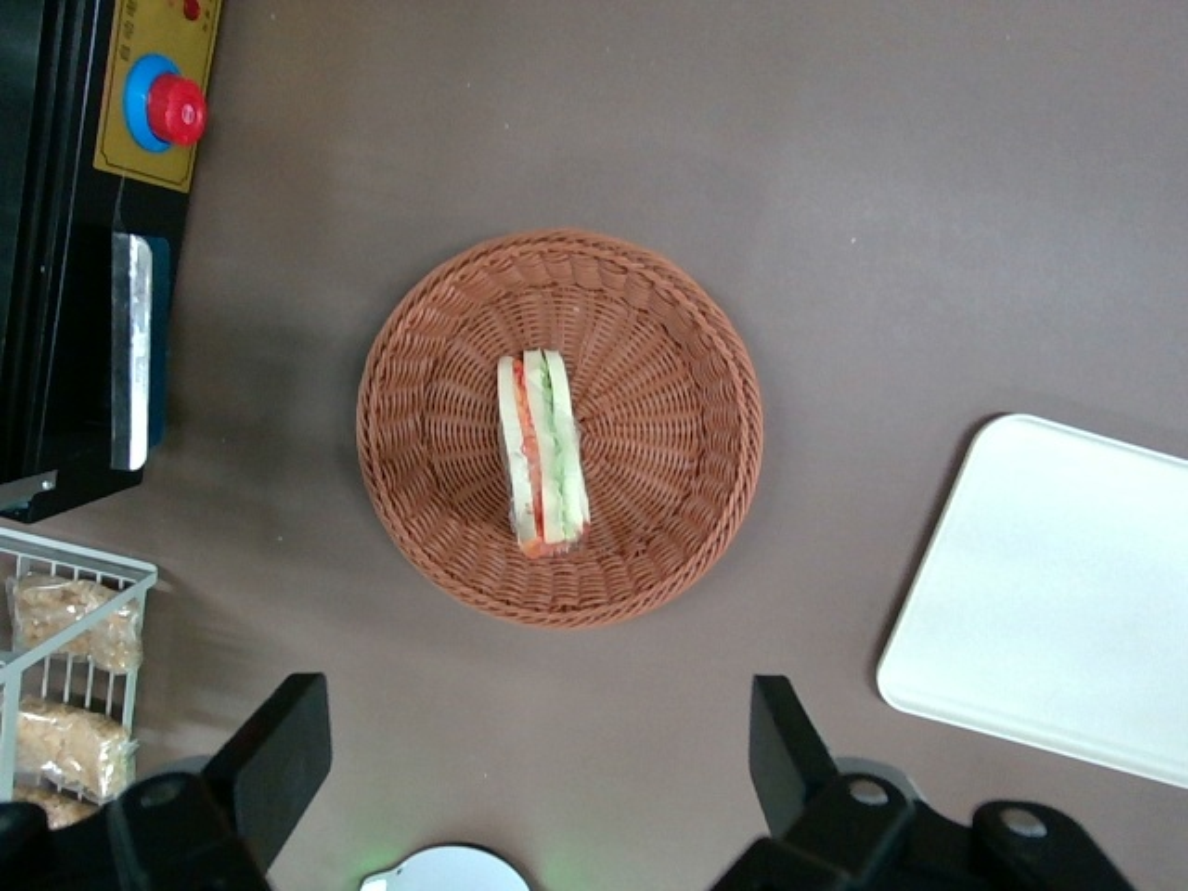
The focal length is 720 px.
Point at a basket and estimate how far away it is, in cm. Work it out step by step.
Location: (669, 372)
Endpoints: (357, 429), (761, 429)
Apparent span = 761 − 357 = 404 px
Real span ≈ 29.0 cm
Depth = focal length × real span / apparent span = 720 × 29.0 / 404 = 51.7 cm
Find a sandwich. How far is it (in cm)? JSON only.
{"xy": [542, 451], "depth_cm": 48.0}
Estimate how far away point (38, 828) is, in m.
0.10
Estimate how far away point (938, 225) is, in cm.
52.4
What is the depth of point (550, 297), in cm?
53.2
